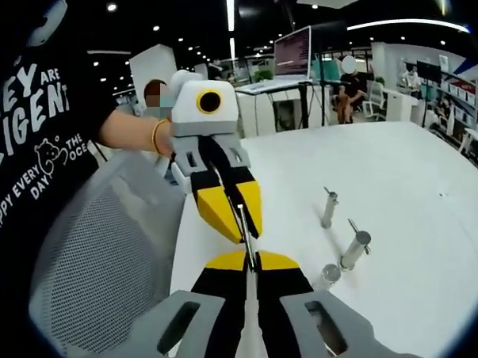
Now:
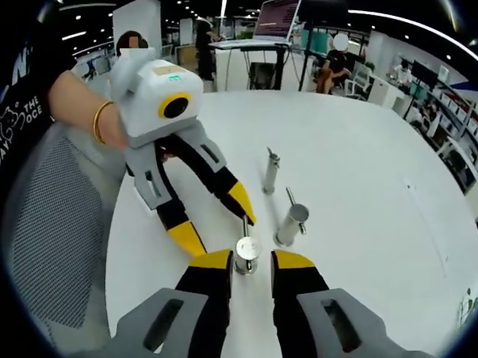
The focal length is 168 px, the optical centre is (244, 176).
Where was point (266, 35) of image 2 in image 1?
[286, 74]
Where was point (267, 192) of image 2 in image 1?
[325, 226]
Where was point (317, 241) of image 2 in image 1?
[373, 261]
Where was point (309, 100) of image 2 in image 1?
[339, 133]
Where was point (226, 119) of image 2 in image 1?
[271, 163]
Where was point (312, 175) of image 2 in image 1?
[359, 204]
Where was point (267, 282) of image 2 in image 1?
hidden
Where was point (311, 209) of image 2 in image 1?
hidden
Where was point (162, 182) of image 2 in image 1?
moved
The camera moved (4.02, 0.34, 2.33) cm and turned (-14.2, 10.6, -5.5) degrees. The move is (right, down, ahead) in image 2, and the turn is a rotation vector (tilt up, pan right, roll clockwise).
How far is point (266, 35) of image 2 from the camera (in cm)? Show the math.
In image 1: (286, 74)
Lens distortion: too large to triangulate
Depth ~ 52.6 cm
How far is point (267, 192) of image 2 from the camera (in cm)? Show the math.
In image 1: (325, 226)
Lens distortion: too large to triangulate
Depth ~ 23.1 cm
